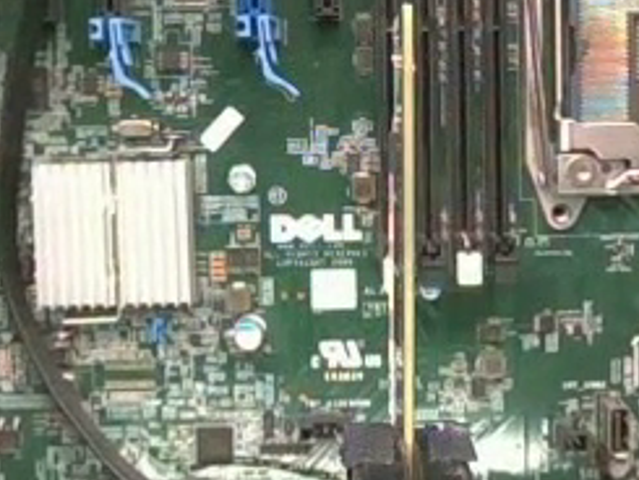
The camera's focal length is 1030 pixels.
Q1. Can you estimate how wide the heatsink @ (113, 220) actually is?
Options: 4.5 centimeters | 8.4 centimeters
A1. 4.5 centimeters

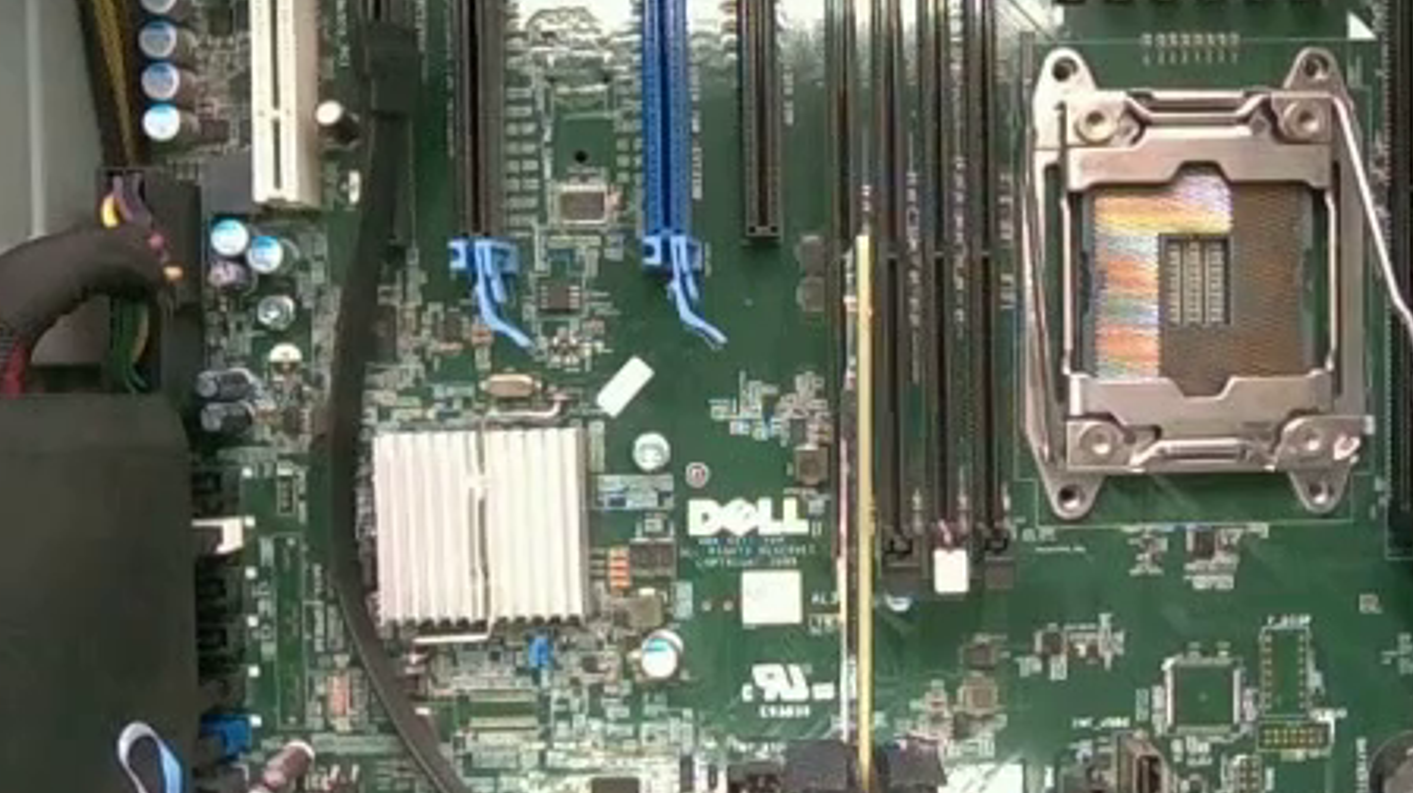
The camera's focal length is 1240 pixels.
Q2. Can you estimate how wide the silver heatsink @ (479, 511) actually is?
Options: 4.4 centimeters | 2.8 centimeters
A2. 4.4 centimeters

